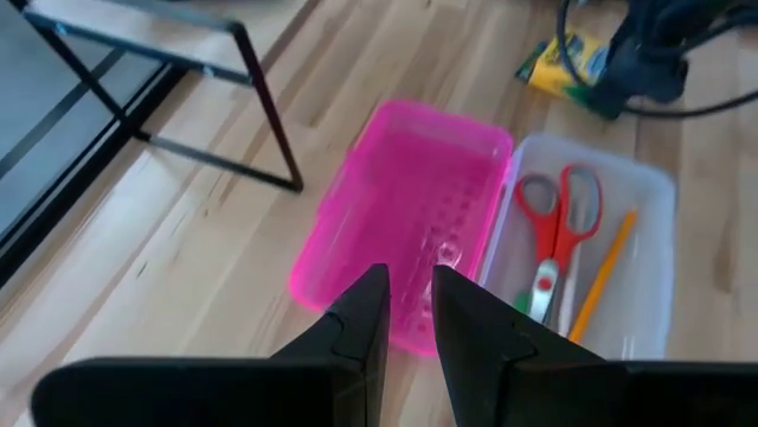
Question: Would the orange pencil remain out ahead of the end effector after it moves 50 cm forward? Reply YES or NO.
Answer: NO

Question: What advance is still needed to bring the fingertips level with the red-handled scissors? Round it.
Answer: About 22 cm along the axis.

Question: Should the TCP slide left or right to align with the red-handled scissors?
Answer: Right for the red-handled scissors.

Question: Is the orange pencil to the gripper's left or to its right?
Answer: I'd say right.

